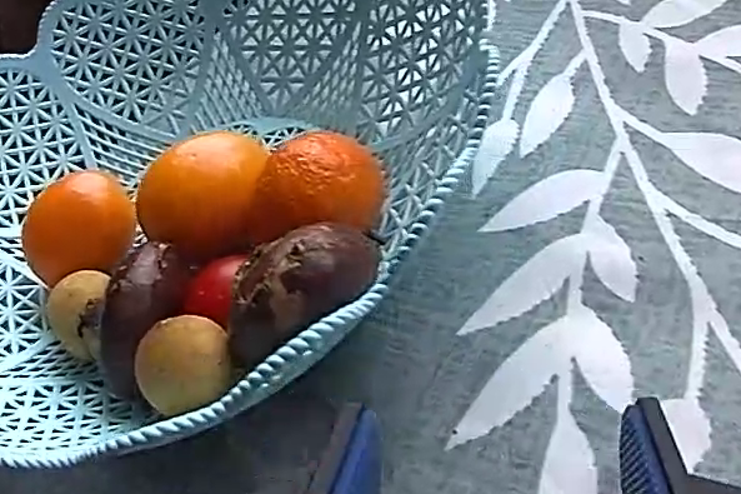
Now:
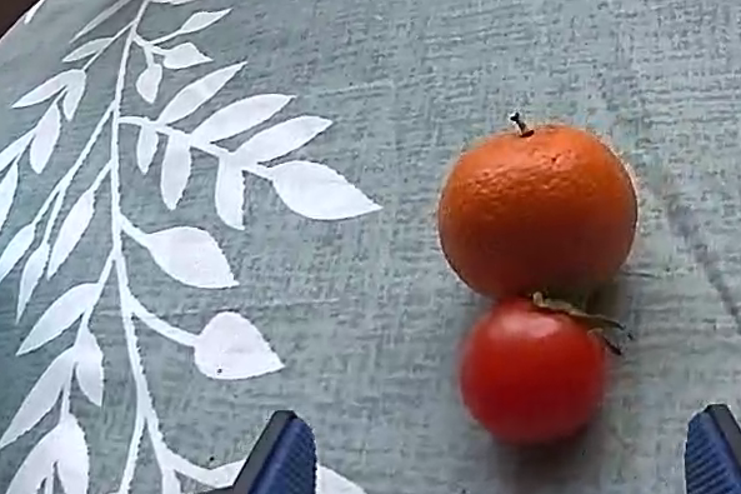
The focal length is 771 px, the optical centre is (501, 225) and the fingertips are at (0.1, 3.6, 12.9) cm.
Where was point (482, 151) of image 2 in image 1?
out of view
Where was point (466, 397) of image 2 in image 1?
out of view
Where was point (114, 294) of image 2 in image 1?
[631, 187]
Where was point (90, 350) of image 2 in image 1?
[609, 241]
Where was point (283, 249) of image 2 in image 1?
out of view
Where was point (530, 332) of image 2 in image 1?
out of view
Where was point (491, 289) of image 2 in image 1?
out of view
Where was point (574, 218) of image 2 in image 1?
out of view
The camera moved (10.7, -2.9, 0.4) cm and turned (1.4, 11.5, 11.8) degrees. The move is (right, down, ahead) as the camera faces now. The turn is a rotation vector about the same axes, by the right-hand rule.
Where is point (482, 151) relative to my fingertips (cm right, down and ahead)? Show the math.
Same point in image 1: out of view, so can't triangulate
Estimated depth ≈ 15.1 cm
Right of the camera = (x - centre x) * depth / focal length = (482 - 501) * 15.1 / 771 = -0.4 cm
Down from the camera = (y - centre y) * depth / focal length = (151 - 225) * 15.1 / 771 = -1.4 cm
From the fingertips = (right, down, depth) - fingertips = (-0.4, -1.4, 15.1) - (0.1, 3.6, 12.9) = (-0.5, -5.0, 2.2) cm
Would closing now pinch that exact spot? no
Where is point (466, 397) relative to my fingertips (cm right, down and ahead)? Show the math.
Same point in image 1: out of view, so can't triangulate
Estimated depth ≈ 13.9 cm
Right of the camera = (x - centre x) * depth / focal length = (466 - 501) * 13.9 / 771 = -0.6 cm
Down from the camera = (y - centre y) * depth / focal length = (397 - 225) * 13.9 / 771 = 3.1 cm
From the fingertips = (right, down, depth) - fingertips = (-0.6, 3.1, 13.9) - (0.1, 3.6, 12.9) = (-0.7, -0.5, 1.0) cm
Would closing now pinch that exact spot? maybe
